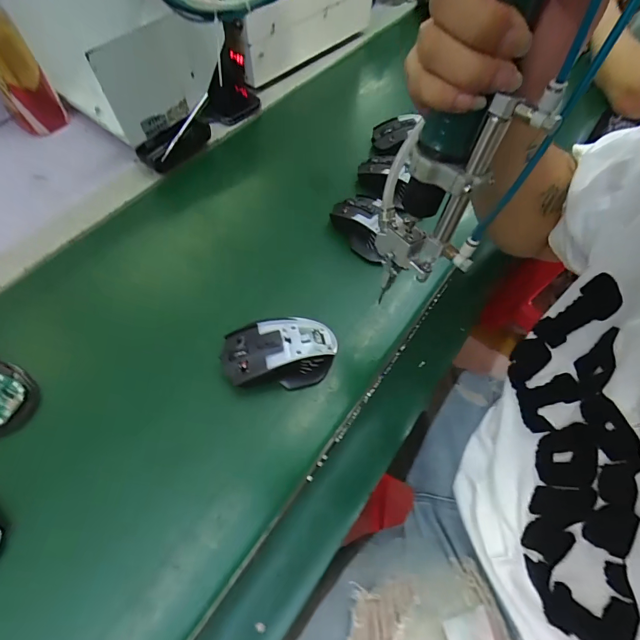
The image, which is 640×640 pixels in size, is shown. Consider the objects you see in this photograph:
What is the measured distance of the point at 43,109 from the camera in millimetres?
533

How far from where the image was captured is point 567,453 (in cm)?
32.1

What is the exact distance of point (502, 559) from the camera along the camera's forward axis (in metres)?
0.355

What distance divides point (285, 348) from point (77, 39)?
695mm

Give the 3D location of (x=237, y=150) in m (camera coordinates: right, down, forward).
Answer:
(-0.142, -0.292, 0.637)

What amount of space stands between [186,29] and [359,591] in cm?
63.9

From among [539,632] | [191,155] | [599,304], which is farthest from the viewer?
[191,155]

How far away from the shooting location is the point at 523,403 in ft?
1.247

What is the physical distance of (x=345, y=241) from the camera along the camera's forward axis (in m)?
0.472

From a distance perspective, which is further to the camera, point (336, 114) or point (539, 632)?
point (336, 114)

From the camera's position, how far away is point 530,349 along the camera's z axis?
376 millimetres

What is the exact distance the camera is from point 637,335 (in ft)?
0.807

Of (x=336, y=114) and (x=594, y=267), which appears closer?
(x=594, y=267)

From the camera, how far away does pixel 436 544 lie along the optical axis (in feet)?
1.409

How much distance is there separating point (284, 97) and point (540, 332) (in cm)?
62.6

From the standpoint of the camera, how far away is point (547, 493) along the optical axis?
337mm

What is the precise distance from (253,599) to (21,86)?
67.3 centimetres

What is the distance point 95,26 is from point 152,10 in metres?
0.125

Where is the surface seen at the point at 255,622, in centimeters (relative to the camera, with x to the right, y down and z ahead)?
(-4.8, 22.6, 27.6)

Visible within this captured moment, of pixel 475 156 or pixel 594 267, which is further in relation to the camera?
pixel 594 267

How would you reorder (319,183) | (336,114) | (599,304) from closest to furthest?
1. (599,304)
2. (319,183)
3. (336,114)

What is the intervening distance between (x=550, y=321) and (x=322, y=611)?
0.345 m

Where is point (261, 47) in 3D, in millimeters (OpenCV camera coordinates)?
(-105, -495, 672)
